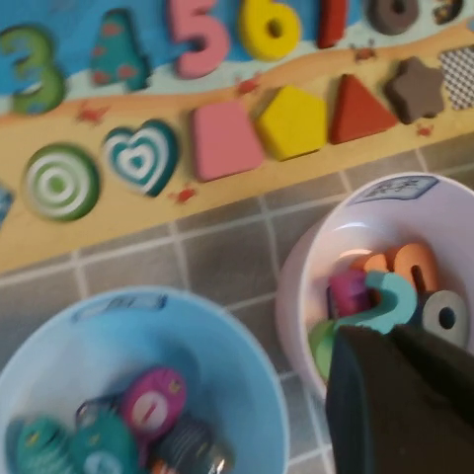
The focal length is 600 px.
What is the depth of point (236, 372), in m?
0.260
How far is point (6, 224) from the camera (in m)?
0.269
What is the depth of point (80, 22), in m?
0.281
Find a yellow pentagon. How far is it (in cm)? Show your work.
Pixel: (293, 120)
Edges: (270, 153), (319, 97)
Size in the image = √((319 − 270)² + (153 − 97)²) = 74 px
Physical size ≈ 3.6 cm
Depth = focal length × physical size ÷ size in the image = 600 × 3.6 ÷ 74 = 29.2 cm
